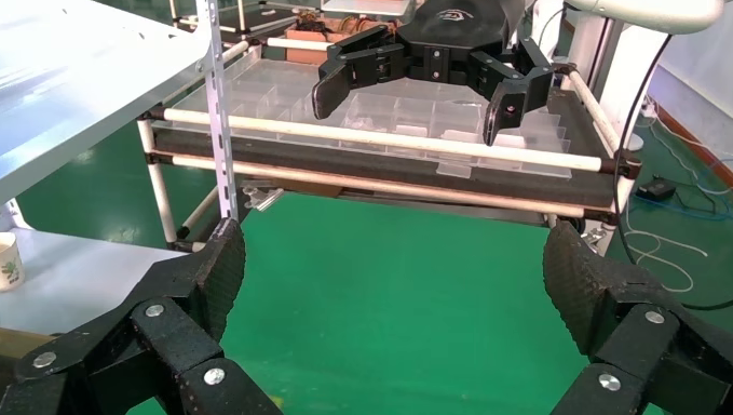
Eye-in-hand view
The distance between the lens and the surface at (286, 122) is 101 centimeters.
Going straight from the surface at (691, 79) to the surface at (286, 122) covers 298 centimeters.
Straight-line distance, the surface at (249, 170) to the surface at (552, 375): 75 centimeters.
